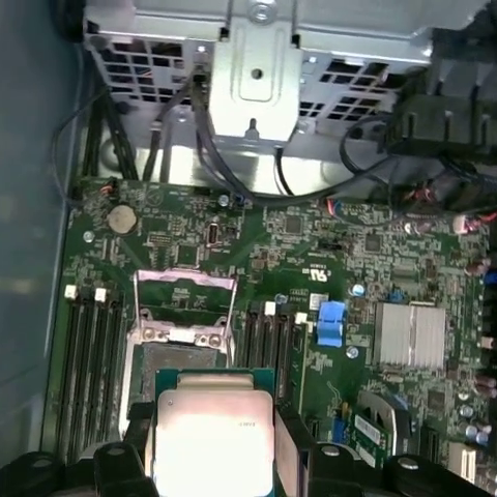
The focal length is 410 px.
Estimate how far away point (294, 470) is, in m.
0.116
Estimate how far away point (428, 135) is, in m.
0.223
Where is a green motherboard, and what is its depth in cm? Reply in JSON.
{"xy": [401, 282], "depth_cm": 29.2}
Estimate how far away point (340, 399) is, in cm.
28.5
